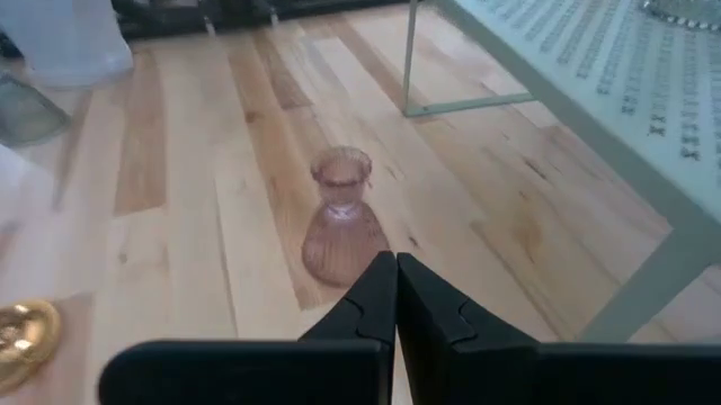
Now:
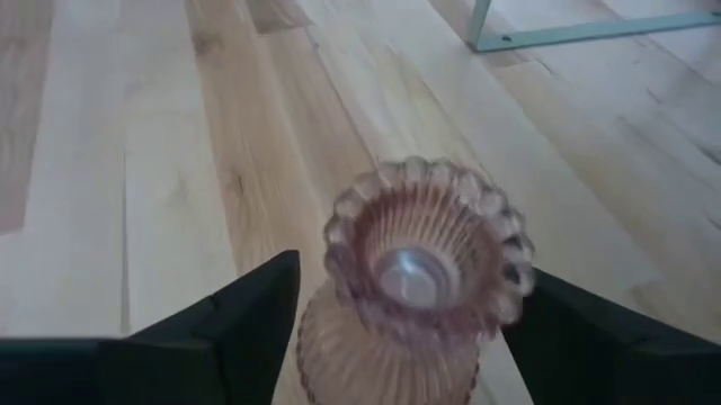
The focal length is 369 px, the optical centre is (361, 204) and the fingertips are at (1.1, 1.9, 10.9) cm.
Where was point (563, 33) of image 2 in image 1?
[459, 104]
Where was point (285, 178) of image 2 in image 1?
[298, 181]
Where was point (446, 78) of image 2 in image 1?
[388, 130]
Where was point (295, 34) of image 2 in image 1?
[303, 110]
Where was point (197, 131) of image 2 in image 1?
[250, 160]
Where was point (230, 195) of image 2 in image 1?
[269, 186]
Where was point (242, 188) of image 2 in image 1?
[275, 183]
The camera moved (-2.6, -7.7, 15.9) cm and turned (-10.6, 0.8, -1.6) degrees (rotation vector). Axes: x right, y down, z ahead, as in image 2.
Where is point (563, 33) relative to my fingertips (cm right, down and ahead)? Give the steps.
Match in image 1: (459, 104)
Lens distortion: small
Without the rotation = (459, 104) rotated by (10.6, -0.8, 1.6) degrees = (464, 29)
Disparity in x = 464 - 563 = -99 px
Pixels from centre = 464 - 361 = 103 px
Depth = (focal length * move right - pixels from centre * move ahead) / disparity = (369 * (-2.6) - 103 * 15.9) / (-99) = (-959.4 - 1637.7) / (-99) = -2597.1 / (-99) = 26.2 cm
Right of the camera: about 14.5 cm
Down from the camera: about -12.4 cm
From the fingertips = (right, down, depth) - fingertips = (14.5, -12.4, 26.2) - (1.1, 1.9, 10.9) = (13.4, -14.3, 15.3) cm
Between the fingers? no
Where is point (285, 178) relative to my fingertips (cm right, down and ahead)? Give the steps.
Match in image 1: (298, 181)
Lens distortion: small
Without the rotation = (298, 181) rotated by (10.6, -0.8, 1.6) degrees = (292, 109)
Disparity in y = 109 - 178 = -69 px
Pixels from centre = 109 - 204 = -95 px
Depth = (focal length * move down - pixels from centre * move ahead) / disparity = (369 * (-7.7) - (-95) * 15.9) / (-69) = (-2841.3 - (-1510.5)) / (-69) = -1330.8 / (-69) = 19.3 cm
Right of the camera = (x - centre x) * depth / focal length = (285 - 361) * 19.3 / 369 = -4.0 cm
Down from the camera = (y - centre y) * depth / focal length = (178 - 204) * 19.3 / 369 = -1.4 cm
From the fingertips = (right, down, depth) - fingertips = (-4.0, -1.4, 19.3) - (1.1, 1.9, 10.9) = (-5.1, -3.3, 8.4) cm
Between the fingers? no
